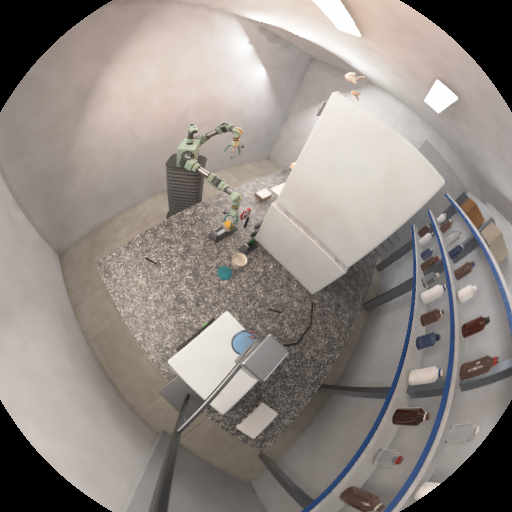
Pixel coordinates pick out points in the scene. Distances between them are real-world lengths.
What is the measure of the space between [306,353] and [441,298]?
1.85 m

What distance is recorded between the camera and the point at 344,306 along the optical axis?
4.898 feet

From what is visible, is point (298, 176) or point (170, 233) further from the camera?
point (170, 233)

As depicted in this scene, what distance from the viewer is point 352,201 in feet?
2.75

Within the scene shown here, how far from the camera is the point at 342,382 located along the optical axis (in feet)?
5.78

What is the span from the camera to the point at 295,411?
903 mm

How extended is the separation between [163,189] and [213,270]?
223.3cm

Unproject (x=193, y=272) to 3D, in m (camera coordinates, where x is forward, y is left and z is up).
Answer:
(1.255, 0.464, -0.123)

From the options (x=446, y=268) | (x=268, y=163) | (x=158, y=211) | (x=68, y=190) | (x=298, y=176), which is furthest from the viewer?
(x=268, y=163)

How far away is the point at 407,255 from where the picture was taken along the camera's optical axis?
8.827 feet

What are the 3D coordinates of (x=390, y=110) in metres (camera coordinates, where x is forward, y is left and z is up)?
(1.789, -2.509, 2.714)

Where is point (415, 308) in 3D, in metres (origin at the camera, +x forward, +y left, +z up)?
(1.223, -1.622, -0.534)

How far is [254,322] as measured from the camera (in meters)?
1.20

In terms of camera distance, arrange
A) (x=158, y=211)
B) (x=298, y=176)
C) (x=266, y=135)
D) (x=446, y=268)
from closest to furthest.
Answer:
(x=298, y=176), (x=446, y=268), (x=158, y=211), (x=266, y=135)

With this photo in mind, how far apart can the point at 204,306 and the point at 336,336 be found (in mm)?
1116

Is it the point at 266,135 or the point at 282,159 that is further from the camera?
the point at 282,159

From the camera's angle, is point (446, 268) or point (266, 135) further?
point (266, 135)

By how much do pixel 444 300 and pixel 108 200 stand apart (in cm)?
458.8

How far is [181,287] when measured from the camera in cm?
116.9

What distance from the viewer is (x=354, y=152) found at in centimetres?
67.9

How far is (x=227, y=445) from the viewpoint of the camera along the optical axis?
1.13 m

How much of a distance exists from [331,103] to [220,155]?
2939 millimetres

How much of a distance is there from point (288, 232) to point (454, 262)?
223.0cm
